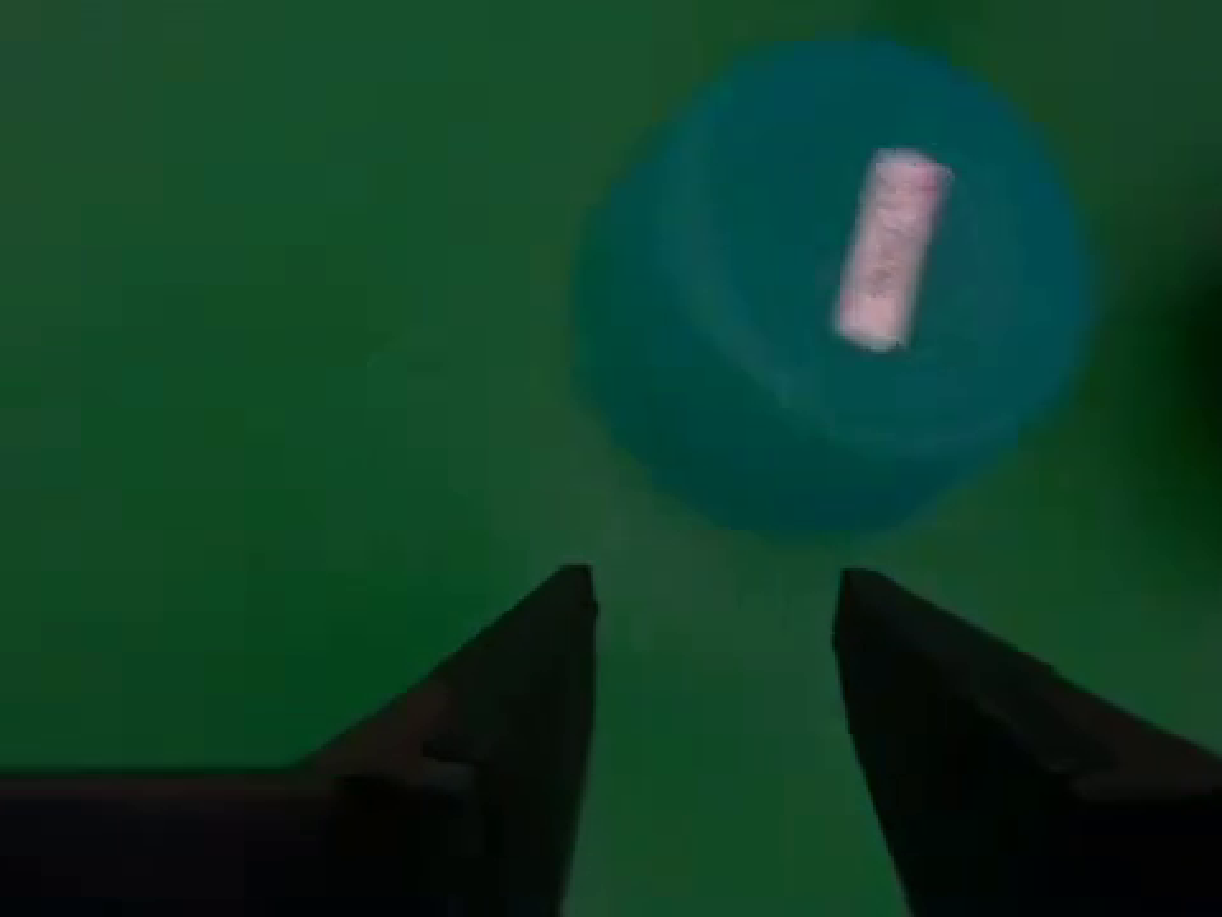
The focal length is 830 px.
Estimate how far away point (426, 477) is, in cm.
18.9
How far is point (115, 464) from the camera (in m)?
0.174
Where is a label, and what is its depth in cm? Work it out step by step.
Location: (887, 248)
Edges: (850, 239), (924, 258)
Size in pixels = √((924 − 850)² + (258 − 239)²) = 76 px
Physical size ≈ 1.7 cm
Depth = focal length × physical size ÷ size in pixels = 830 × 1.7 ÷ 76 = 18.6 cm
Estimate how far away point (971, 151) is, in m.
0.183
